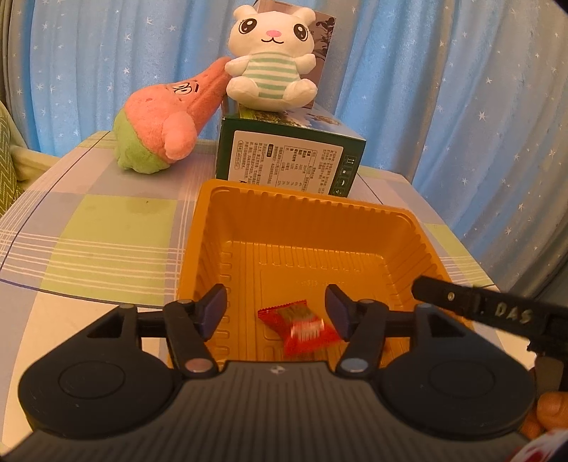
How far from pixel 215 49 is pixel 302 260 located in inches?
23.31

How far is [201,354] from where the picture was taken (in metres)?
0.064

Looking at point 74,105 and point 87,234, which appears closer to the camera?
point 87,234

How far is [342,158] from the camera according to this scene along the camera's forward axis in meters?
0.361

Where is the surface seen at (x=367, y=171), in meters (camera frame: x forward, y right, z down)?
(0.612, 0.220, -0.130)

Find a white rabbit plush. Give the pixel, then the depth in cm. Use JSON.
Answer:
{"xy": [271, 61], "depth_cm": 29.9}

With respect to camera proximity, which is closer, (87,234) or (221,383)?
(221,383)

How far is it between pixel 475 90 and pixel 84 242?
933 millimetres

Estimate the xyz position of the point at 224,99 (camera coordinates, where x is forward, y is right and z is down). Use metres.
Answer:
(0.393, -0.086, -0.205)

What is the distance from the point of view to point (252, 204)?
0.289 meters

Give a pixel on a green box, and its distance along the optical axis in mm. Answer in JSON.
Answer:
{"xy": [287, 160], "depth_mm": 348}

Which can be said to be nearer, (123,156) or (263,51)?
(263,51)

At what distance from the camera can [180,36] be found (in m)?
0.533

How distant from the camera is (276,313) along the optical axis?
226 millimetres

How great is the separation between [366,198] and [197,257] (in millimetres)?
380

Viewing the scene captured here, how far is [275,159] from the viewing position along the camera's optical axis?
0.346 m

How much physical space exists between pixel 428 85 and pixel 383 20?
20.6cm

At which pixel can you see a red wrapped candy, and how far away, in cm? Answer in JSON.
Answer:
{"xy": [300, 328], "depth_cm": 20.3}

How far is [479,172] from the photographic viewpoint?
24.23 inches

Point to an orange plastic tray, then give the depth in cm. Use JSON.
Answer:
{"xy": [199, 226], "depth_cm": 22.5}

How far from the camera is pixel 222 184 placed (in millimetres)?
278
